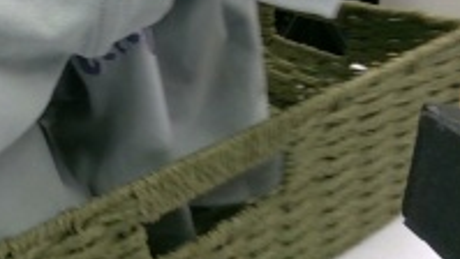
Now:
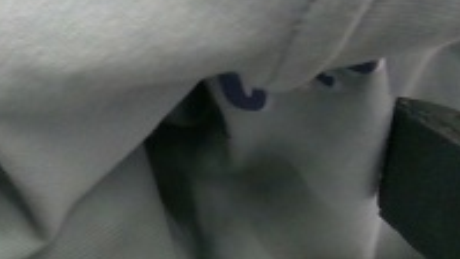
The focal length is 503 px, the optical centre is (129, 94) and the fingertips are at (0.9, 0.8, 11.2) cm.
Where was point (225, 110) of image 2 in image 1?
[84, 78]
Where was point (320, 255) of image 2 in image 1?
[146, 156]
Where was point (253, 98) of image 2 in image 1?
[95, 67]
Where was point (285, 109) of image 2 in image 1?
[111, 71]
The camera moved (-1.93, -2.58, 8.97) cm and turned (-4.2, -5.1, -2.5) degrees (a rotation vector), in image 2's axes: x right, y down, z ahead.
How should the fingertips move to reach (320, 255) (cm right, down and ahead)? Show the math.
Same point in image 1: (146, 156)
Lens distortion: small
With the camera's turn undone = (146, 156) rotated by (4.2, 5.1, 2.5) degrees = (189, 121)
Parallax in y = 121 - 255 = -134 px
Pixels from centre = 121 - 94 = 27 px
Depth = (focal length * move down - pixels from centre * move ahead) / parallax = (503 * (-2.58) - 27 * 8.97) / (-134) = (-1297.74 - 242.19) / (-134) = -1539.93 / (-134) = 11.5 cm
Right of the camera = (x - centre x) * depth / focal length = (320 - 129) * 11.5 / 503 = 4.4 cm
Down from the camera = (y - centre y) * depth / focal length = (255 - 94) * 11.5 / 503 = 3.7 cm
Offset = (right, down, depth) - fingertips = (4.4, 3.7, 11.5) - (0.9, 0.8, 11.2) = (3.5, 2.9, 0.3) cm
Between the fingers? no
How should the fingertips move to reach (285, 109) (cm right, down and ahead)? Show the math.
Same point in image 1: (111, 71)
Lens distortion: small
With the camera's turn undone = (111, 71) rotated by (4.2, 5.1, 2.5) degrees = (158, 34)
Parallax in x = 158 - 285 = -127 px
Pixels from centre = 158 - 129 = 29 px
Depth = (focal length * move right - pixels from centre * move ahead) / parallax = (503 * (-1.93) - 29 * 8.97) / (-127) = (-970.79 - 260.13) / (-127) = -1230.92 / (-127) = 9.7 cm
Right of the camera = (x - centre x) * depth / focal length = (285 - 129) * 9.7 / 503 = 3.0 cm
Down from the camera = (y - centre y) * depth / focal length = (109 - 94) * 9.7 / 503 = 0.3 cm
Offset = (right, down, depth) - fingertips = (3.0, 0.3, 9.7) - (0.9, 0.8, 11.2) = (2.1, -0.5, -1.5) cm
Between the fingers? maybe
